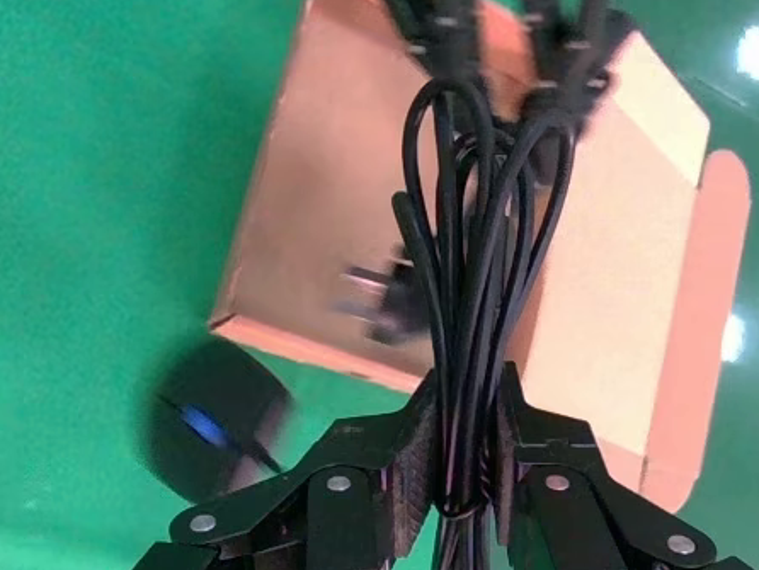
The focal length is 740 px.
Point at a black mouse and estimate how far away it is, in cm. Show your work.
Position in the image: (220, 405)
Opposite edges: (151, 410), (278, 433)
Apparent size = sqrt((278 - 151)^2 + (433 - 410)^2) = 129 px
Physical size: about 7.1 cm
Depth = focal length * physical size / apparent size = 740 * 7.1 / 129 = 40.7 cm
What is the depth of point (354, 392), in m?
0.461
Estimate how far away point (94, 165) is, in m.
0.395
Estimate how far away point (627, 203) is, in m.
0.536
